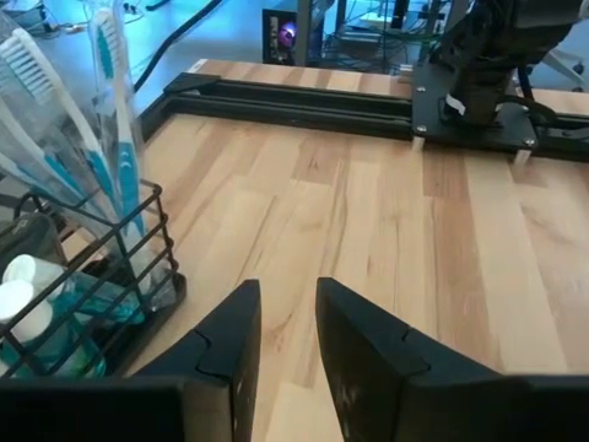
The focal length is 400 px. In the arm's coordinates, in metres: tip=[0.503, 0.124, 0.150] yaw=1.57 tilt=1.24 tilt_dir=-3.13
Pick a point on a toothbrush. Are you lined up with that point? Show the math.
Toothbrush: pixel (22, 54)
Where the gripper would land if lowered vertically: below the picture
Gap right in the picture ≈ -0.114 m
Gap up in the picture ≈ 0.114 m
Picture right, in the arm's axes = (cos(yaw), sin(yaw)) = (cos(1.57), sin(1.57)) = (0.001, 1.000)
Picture up, in the arm's axes = (-sin(yaw), cos(yaw)) = (-1.000, 0.001)
Move = gap right × picture right + gap up × picture up = -0.114 × (0.001, 1.000) + 0.114 × (-1.000, 0.001) = (-0.114, -0.114) m
Target = tip + move = (0.503, 0.124) + (-0.114, -0.114) = (0.389, 0.010) m
Length of the move = √((-0.114)² + (-0.114)²) = 0.161 m
Lined up (within 0.02 m)? 0.161 ≥ 0.02, so no
